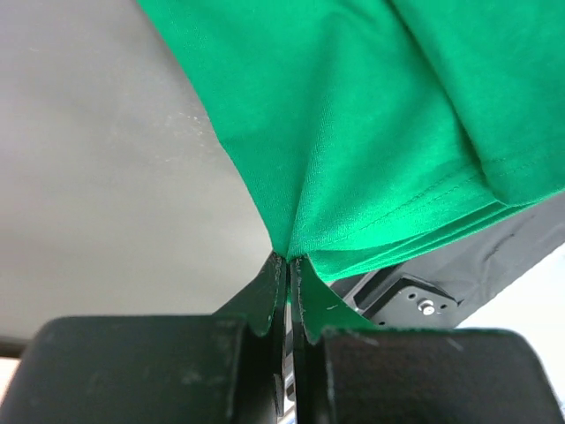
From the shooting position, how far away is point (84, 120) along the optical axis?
0.589ft

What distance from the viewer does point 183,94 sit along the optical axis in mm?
179

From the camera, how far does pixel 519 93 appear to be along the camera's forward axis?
16.3 centimetres

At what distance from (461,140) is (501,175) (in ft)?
0.08

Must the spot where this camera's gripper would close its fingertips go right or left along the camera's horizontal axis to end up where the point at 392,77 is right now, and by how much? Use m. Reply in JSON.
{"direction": "right", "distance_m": 0.052}

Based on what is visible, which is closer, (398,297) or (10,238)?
(10,238)

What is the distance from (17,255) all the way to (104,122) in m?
0.12

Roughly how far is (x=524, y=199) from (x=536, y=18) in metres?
0.09

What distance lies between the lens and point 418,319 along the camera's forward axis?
34 millimetres

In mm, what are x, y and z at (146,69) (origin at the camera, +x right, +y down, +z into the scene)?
(-69, -71, 169)

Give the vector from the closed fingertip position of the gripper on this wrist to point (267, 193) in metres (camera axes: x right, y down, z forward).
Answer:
(-0.009, -0.028, 0.004)

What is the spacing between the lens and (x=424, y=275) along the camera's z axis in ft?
0.96

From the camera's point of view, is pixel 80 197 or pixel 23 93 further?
pixel 80 197

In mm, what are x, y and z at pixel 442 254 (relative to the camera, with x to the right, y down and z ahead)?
(127, 34, 280)

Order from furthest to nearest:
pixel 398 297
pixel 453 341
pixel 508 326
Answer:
pixel 508 326 > pixel 398 297 > pixel 453 341

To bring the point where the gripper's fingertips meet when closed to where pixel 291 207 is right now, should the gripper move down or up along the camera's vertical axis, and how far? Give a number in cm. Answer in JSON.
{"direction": "up", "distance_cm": 2.1}

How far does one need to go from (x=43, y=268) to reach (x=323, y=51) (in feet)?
0.75

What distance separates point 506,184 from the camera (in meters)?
0.16

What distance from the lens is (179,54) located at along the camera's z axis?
0.16m

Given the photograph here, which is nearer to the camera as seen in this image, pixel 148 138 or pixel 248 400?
pixel 248 400

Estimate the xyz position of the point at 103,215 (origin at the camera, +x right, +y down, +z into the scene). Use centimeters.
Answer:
(-11.5, 0.2, 21.5)

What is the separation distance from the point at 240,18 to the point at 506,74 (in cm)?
13.0

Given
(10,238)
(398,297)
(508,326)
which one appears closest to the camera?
(10,238)

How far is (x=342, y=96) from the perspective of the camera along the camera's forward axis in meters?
0.17

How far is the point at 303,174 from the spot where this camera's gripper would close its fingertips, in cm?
3.7

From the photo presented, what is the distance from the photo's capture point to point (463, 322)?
0.03 m

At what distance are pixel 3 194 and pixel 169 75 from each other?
12.3 centimetres
